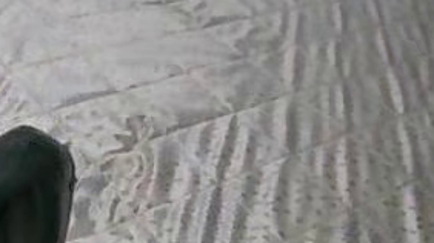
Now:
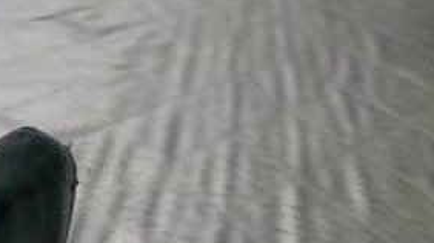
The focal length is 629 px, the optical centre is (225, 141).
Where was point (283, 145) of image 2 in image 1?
[396, 148]
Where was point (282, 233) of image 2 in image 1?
[404, 231]
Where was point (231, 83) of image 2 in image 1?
[340, 84]
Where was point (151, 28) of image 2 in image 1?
[257, 23]
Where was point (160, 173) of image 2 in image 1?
[285, 162]
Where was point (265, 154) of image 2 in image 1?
[380, 155]
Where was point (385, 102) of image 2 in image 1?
out of view
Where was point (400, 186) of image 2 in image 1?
out of view
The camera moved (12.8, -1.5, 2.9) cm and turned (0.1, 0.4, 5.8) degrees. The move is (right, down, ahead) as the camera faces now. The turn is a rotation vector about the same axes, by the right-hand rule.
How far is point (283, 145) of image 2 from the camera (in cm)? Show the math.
Match in image 1: (396, 148)
Lens distortion: small
With the camera's turn undone = (396, 148) rotated by (-0.1, -0.4, -5.8) degrees = (391, 132)
Parallax in x = 391 - 283 = 108 px
Pixels from centre = 391 - 225 = 166 px
Depth = (focal length * move right - pixels from centre * move ahead) / parallax = (629 * 12.8 - 166 * 2.9) / 108 = (8051.2 - 481.4) / 108 = 7569.8 / 108 = 70.1 cm
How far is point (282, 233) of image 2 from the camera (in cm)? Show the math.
Match in image 1: (404, 231)
Lens distortion: small
With the camera's turn undone = (404, 231) rotated by (-0.1, -0.4, -5.8) degrees = (408, 214)
Parallax in x = 408 - 282 = 126 px
Pixels from centre = 408 - 225 = 183 px
Depth = (focal length * move right - pixels from centre * move ahead) / parallax = (629 * 12.8 - 183 * 2.9) / 126 = (8051.2 - 530.7) / 126 = 7520.5 / 126 = 59.7 cm
